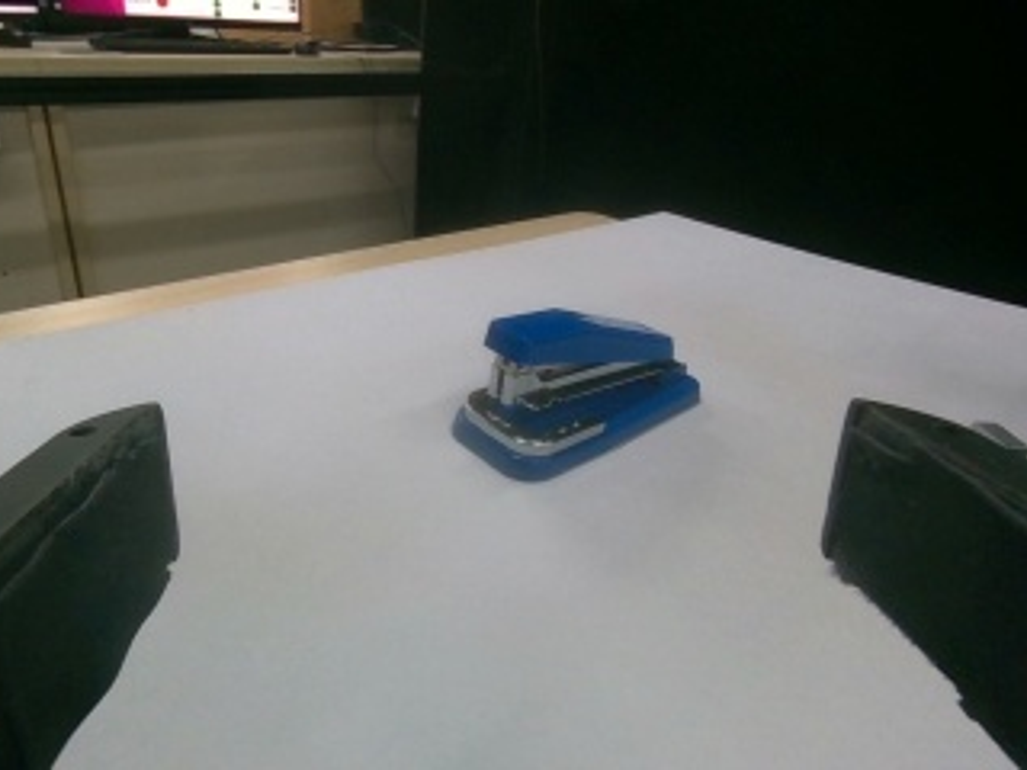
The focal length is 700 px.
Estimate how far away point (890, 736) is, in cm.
19.9
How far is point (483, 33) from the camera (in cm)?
128.1
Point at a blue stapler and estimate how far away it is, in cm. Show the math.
Location: (588, 383)
Edge pixels: (457, 432), (656, 333)
Apparent size = √((656 − 457)² + (432 − 333)²) = 222 px
True size ≈ 10.9 cm
Depth = focal length × true size / apparent size = 700 × 10.9 / 222 = 34.4 cm
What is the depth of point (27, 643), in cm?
6.1
